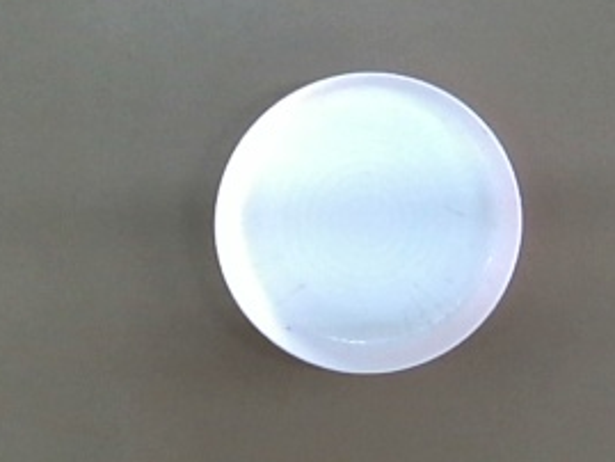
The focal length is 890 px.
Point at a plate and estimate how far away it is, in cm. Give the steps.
Location: (366, 197)
Opposite edges: (216, 222), (520, 222)
Apparent size = 520 - 216 = 304 px
True size ≈ 18.4 cm
Distance from the camera = focal length · true size / apparent size = 890 · 18.4 / 304 = 53.9 cm
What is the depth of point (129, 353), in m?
0.566
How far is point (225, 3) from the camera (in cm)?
52.6
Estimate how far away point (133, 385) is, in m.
0.570
